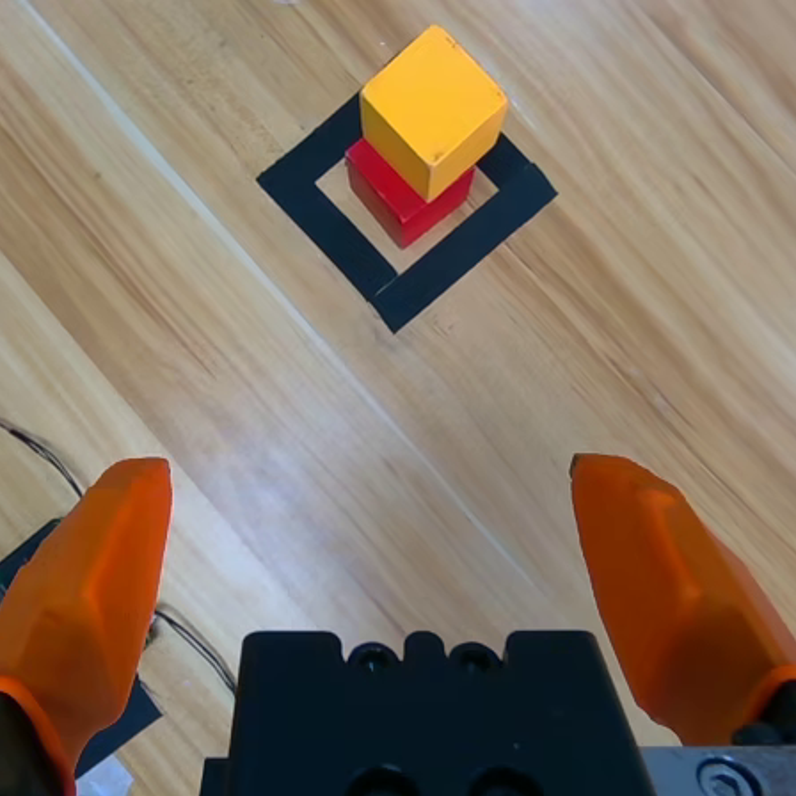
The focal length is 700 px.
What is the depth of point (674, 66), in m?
0.327
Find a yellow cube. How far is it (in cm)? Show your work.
Location: (434, 111)
Edge pixels: (387, 64), (477, 161)
Size in pixels = √((477 - 387)² + (161 - 64)²) = 132 px
Actual size ≈ 5.0 cm
Distance from the camera = focal length · actual size / size in pixels = 700 · 5.0 / 132 = 26.5 cm
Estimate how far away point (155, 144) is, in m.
0.342
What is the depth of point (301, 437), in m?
0.334
